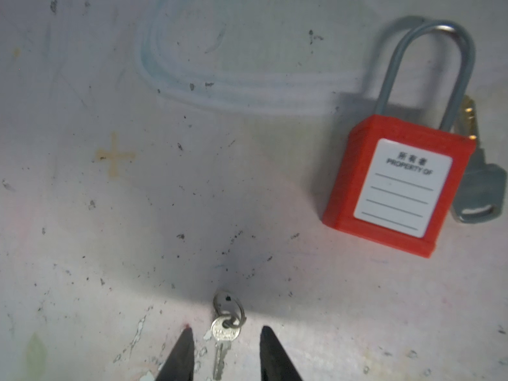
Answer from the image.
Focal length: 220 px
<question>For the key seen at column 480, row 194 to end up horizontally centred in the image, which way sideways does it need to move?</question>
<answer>left</answer>
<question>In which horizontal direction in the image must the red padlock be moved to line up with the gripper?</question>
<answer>left</answer>
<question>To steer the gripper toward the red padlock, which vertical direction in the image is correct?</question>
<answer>up</answer>
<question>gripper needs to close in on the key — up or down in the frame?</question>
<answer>up</answer>
